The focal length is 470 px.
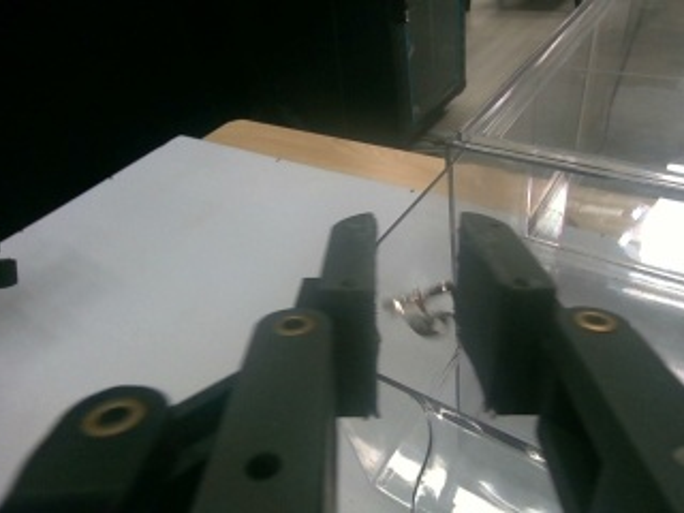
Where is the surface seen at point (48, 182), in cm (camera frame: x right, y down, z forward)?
(-63.6, -16.1, 106.6)

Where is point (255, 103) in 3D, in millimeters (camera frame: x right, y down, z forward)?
(-289, -517, 1602)

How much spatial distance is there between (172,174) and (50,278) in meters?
0.20

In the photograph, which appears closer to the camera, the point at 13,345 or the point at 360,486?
the point at 360,486

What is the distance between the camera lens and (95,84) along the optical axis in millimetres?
1107

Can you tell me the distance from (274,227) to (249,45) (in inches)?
47.72

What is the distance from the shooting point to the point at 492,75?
7.735ft

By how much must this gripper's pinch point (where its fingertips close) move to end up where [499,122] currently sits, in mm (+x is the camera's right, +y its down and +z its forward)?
(36, -54, 48)

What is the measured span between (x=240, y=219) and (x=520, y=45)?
2650 millimetres

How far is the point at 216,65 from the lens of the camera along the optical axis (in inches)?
56.01

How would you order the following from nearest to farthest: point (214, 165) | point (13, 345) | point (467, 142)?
1. point (467, 142)
2. point (13, 345)
3. point (214, 165)

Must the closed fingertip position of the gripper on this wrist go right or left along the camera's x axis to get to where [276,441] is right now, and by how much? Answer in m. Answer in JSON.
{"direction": "left", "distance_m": 0.026}

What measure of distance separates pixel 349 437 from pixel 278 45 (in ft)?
4.75

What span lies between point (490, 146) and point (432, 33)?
1879mm

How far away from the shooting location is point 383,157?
61.2 cm

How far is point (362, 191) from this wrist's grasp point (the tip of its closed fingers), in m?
0.43

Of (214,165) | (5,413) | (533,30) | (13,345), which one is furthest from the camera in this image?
(533,30)

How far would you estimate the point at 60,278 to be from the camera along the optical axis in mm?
512

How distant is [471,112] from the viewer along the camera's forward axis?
2.07 meters

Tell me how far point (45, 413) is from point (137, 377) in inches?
2.77

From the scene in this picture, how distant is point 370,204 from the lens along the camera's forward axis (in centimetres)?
51.1

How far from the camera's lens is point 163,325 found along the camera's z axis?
0.43 m

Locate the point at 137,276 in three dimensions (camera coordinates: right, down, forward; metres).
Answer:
(-0.206, 0.021, 0.492)

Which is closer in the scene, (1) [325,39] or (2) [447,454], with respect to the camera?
(2) [447,454]

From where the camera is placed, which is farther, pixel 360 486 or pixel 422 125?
pixel 422 125

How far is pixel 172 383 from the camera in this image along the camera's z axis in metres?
0.38

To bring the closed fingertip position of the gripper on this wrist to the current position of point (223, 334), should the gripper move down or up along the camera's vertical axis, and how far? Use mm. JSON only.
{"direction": "down", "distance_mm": 61}
